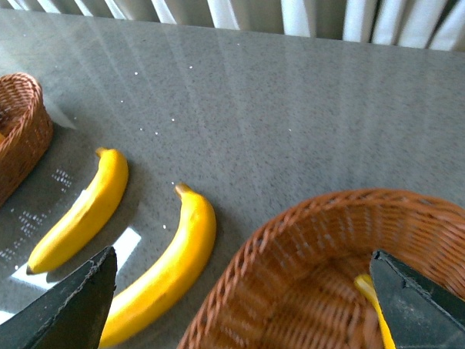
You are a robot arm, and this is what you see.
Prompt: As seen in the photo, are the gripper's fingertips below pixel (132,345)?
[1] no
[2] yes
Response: 1

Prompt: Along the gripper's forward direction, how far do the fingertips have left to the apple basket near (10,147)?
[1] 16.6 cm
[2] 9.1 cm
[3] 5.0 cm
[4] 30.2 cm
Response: 4

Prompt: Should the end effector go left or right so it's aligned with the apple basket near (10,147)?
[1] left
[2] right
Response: 1

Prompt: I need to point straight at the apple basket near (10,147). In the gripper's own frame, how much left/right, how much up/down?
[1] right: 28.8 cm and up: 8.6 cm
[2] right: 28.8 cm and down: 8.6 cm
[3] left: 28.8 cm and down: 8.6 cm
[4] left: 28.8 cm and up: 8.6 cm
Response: 3

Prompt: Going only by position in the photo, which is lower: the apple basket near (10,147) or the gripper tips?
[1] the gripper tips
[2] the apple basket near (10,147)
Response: 1

